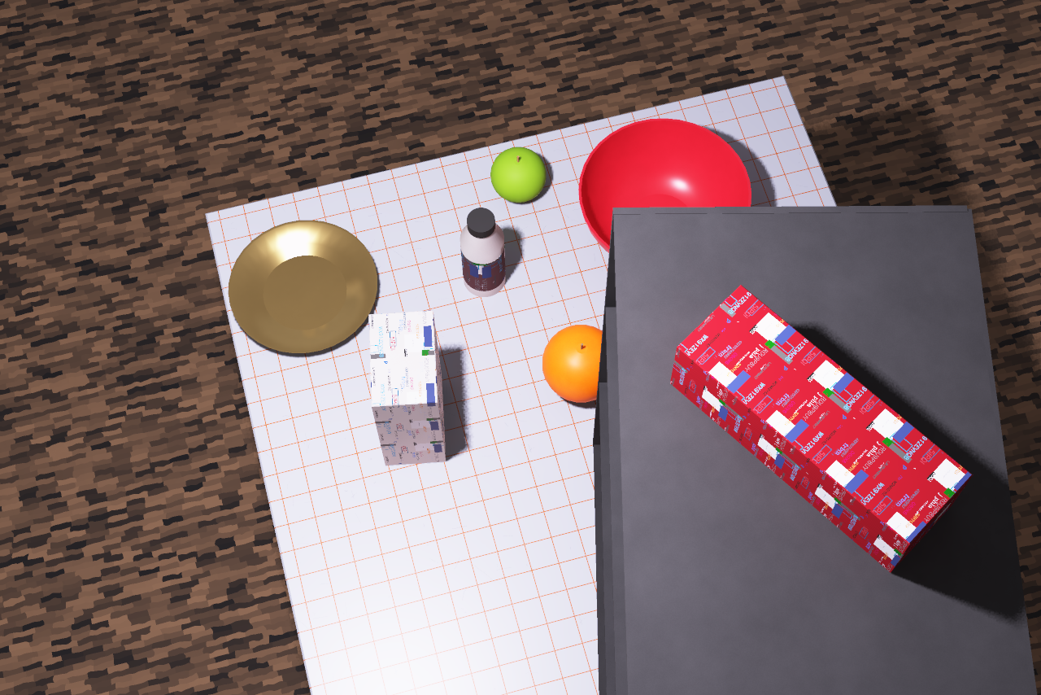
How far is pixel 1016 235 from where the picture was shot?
2.57 m

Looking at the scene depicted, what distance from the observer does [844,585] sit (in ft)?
3.83

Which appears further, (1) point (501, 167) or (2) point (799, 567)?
(1) point (501, 167)

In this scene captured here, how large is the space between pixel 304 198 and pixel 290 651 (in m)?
0.73

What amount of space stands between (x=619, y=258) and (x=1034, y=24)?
1723 millimetres

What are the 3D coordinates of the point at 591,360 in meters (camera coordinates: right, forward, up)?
(0.075, 1.718, -0.013)

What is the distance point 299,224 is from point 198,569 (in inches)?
28.12

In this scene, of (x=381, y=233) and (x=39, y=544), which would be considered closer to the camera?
(x=381, y=233)

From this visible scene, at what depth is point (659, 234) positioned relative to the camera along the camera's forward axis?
4.230 feet

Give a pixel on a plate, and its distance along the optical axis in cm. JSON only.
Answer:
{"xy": [302, 286], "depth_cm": 183.7}

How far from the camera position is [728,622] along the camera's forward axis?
115.8 centimetres

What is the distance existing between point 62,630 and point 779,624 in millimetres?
1445

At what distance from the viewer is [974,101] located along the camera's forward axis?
2.68m

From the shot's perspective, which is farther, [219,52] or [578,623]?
[219,52]

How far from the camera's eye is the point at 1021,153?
2.63 metres

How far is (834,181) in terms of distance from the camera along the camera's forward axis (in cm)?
261.6

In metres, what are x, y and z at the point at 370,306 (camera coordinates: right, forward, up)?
(-0.166, 1.807, 0.045)

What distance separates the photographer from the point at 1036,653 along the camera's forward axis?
2.29 metres
